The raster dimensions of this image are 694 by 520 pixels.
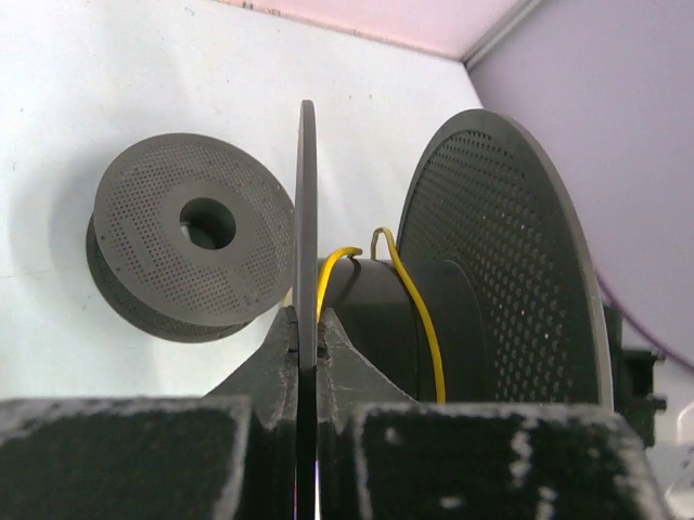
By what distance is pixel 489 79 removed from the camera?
1.004m

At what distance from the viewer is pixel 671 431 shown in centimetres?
40.0

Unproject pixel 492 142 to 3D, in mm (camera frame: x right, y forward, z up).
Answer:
(46, 152, 38)

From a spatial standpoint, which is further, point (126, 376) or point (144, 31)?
point (144, 31)

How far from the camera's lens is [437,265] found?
0.592 feet

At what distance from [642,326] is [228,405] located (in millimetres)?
931

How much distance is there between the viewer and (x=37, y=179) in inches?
16.50

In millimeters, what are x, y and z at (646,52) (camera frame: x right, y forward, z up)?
(480, 777, 334)

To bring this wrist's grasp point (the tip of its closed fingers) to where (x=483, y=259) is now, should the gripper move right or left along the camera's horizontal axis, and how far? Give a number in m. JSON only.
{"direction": "right", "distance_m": 0.056}

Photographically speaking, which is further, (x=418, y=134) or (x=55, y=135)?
(x=418, y=134)

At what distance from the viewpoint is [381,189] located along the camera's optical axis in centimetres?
68.4

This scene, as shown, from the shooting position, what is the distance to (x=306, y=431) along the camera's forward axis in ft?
0.281

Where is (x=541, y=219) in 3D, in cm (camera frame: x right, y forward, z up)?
(5.0, 12.5, 1.1)

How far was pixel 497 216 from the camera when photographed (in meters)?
0.147

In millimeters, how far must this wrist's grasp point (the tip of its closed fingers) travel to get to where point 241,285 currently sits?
287

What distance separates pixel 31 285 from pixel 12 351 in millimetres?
58

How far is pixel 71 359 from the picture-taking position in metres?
0.379

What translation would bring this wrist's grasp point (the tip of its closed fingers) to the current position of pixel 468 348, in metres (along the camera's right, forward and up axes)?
(0.051, 0.005, -0.009)

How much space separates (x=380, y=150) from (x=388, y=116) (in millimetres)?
81

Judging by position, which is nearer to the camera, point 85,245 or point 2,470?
point 2,470

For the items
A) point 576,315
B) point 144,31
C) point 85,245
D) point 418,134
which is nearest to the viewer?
point 576,315

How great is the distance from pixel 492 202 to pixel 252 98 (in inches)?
20.93

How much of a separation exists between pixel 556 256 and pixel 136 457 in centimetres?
11.0

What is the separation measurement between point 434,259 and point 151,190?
311 millimetres

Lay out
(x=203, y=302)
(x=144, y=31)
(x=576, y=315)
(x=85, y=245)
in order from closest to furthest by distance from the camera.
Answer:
(x=576, y=315)
(x=203, y=302)
(x=85, y=245)
(x=144, y=31)

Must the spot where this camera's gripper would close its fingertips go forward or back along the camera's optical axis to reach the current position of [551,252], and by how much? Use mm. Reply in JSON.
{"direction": "back", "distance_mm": 28}

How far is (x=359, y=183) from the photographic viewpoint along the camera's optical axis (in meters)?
0.664
